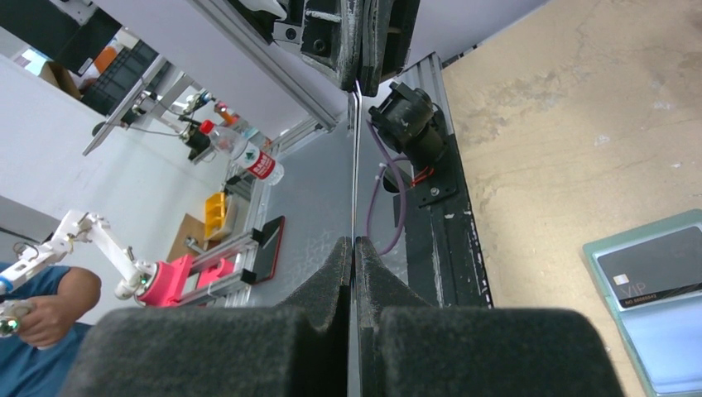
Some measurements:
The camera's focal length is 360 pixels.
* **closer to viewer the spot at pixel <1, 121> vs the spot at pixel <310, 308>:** the spot at pixel <310, 308>
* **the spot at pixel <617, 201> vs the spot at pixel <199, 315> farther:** the spot at pixel <617, 201>
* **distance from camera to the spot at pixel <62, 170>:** 90.7 in
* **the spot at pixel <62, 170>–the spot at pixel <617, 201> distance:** 115.1 in
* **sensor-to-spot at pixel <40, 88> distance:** 92.6 in
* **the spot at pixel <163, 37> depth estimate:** 34.1 in
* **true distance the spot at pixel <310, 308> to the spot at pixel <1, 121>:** 117.9 in
